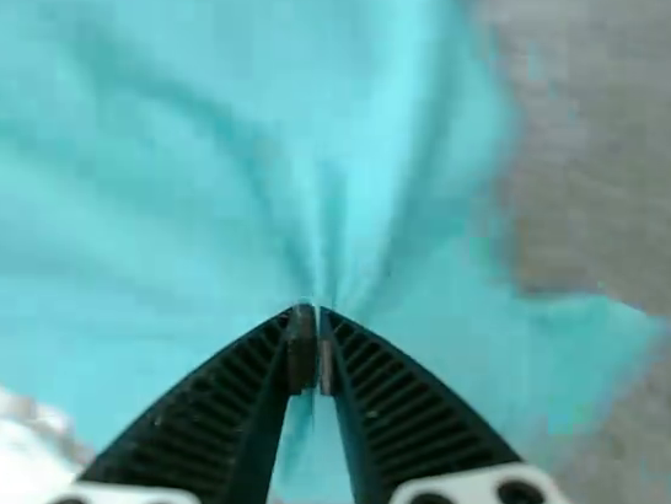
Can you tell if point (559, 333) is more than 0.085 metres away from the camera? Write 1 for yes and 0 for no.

1

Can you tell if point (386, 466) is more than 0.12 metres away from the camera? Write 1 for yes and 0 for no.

0

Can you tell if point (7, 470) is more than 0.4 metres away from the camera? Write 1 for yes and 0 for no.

0

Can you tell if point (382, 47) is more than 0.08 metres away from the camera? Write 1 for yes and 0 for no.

1

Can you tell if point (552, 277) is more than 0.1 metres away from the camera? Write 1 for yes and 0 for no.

1

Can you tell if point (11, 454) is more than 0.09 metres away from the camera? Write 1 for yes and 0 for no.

1

